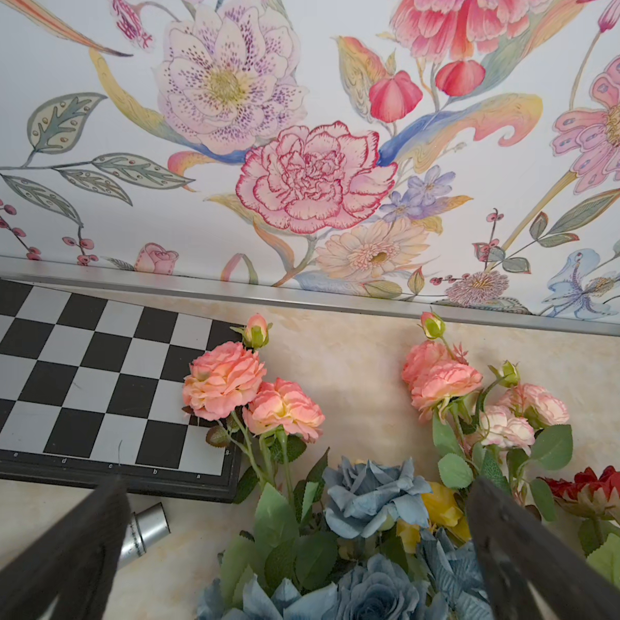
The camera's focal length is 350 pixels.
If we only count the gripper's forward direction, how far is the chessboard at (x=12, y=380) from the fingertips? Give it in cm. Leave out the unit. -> 17.8
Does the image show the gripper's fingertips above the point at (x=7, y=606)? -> yes
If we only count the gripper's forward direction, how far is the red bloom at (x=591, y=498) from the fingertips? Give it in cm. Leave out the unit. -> 16.4
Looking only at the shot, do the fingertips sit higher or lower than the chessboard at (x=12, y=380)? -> lower
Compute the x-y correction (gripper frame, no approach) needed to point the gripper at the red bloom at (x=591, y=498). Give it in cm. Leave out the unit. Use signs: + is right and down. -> [29.2, 23.2]
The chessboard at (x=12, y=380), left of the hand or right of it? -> left
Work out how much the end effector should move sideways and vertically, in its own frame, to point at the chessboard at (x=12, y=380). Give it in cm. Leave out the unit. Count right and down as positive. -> [-24.8, 10.4]
